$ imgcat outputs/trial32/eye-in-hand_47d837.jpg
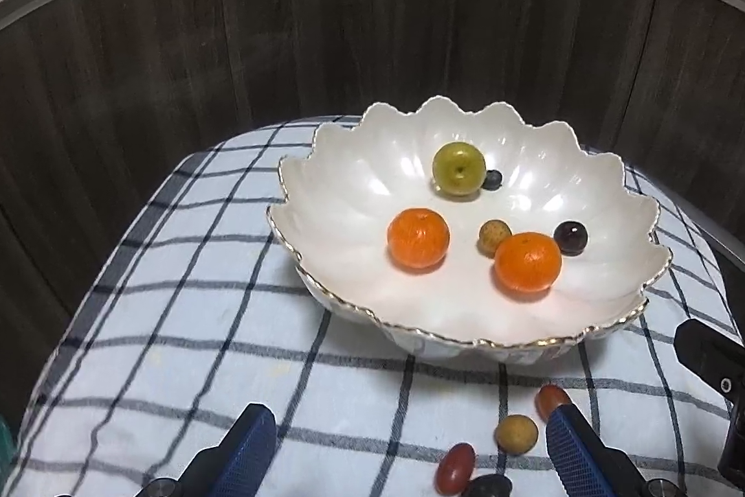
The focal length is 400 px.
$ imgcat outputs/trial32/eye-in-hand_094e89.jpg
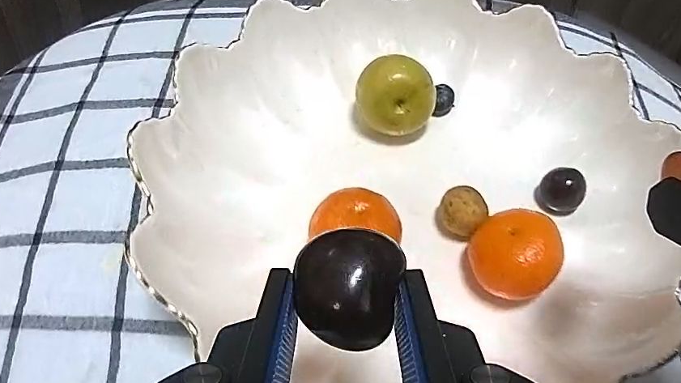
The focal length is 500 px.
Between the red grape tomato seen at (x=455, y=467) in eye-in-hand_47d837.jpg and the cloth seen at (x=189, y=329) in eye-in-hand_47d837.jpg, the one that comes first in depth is the red grape tomato.
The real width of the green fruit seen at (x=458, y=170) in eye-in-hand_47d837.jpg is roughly 4.8 cm.
